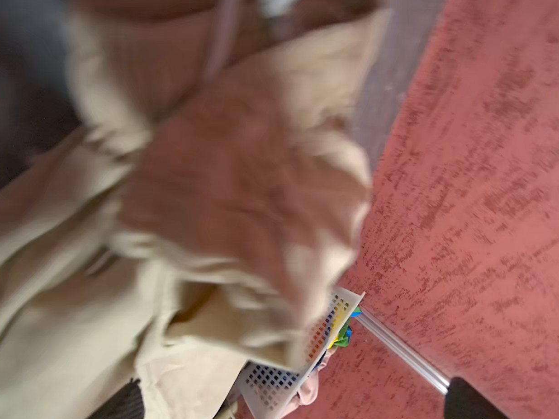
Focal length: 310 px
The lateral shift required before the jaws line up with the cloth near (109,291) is 6.6 centimetres left.
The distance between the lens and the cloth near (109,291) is 11.0 centimetres.
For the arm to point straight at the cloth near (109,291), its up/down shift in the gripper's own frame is 1.8 centimetres up.
